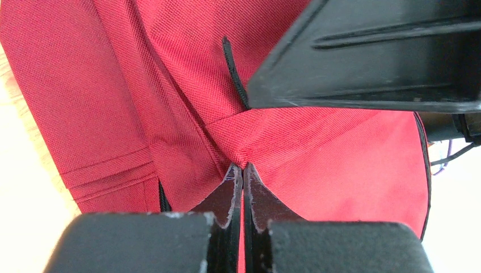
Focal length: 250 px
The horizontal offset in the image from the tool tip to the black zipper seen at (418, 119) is 0.198 m to the right.
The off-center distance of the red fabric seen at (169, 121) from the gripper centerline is 0.043 m to the left.
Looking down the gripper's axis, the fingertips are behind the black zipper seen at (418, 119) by 0.111 m.
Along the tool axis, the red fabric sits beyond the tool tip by 0.017 m.
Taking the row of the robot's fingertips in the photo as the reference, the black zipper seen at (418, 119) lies above it.
